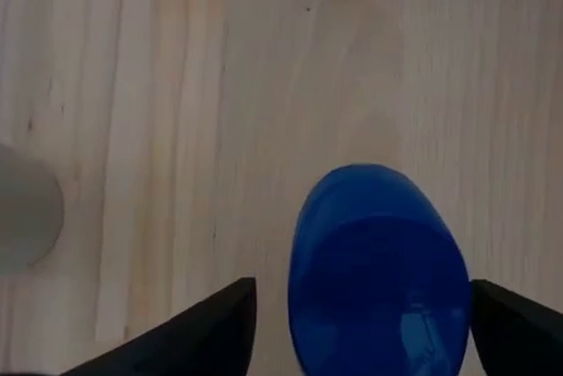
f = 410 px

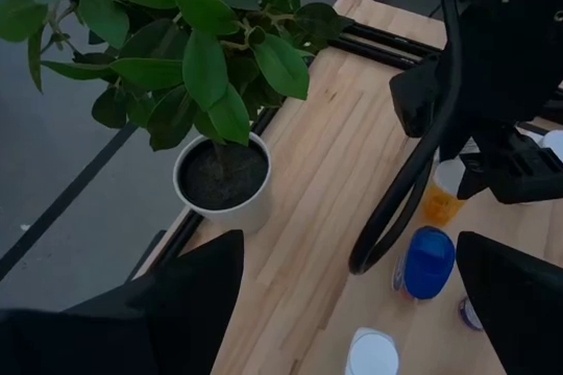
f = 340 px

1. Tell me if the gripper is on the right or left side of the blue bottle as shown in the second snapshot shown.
left
